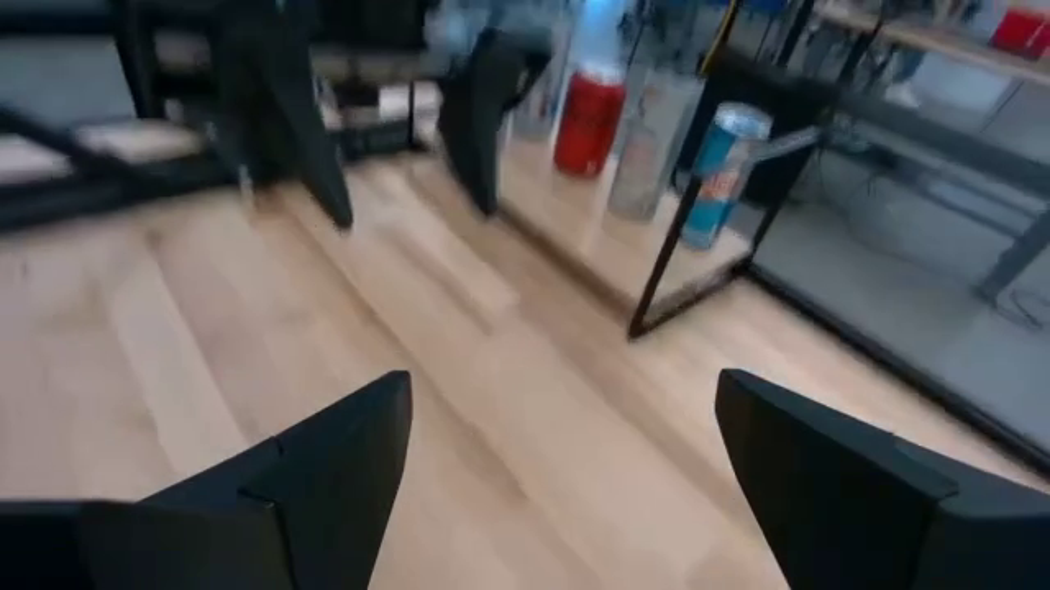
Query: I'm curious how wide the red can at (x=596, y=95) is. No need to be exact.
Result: That'd be about 2 in.
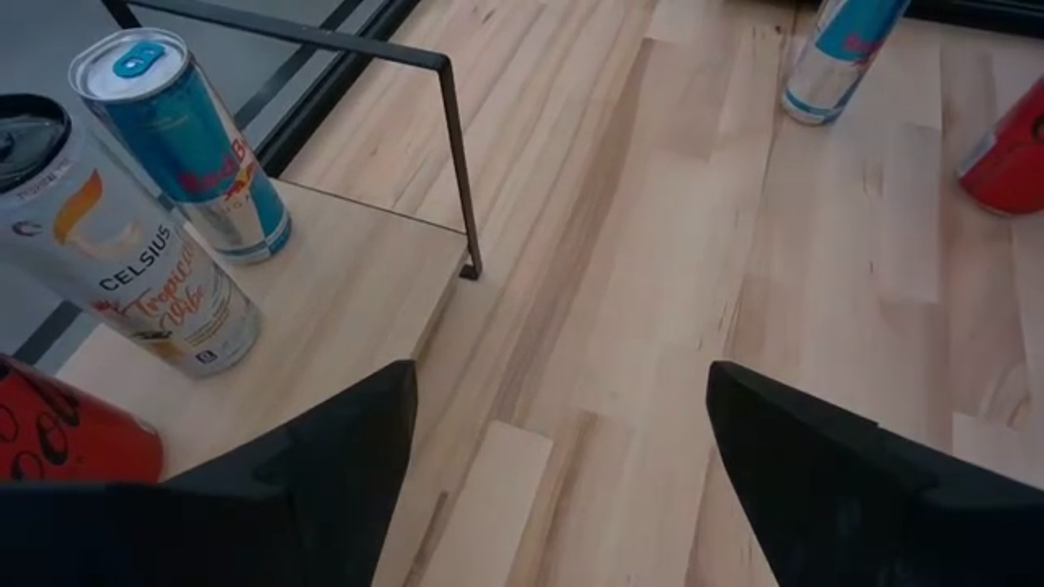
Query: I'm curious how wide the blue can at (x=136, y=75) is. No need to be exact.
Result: That'd be about 2 in.
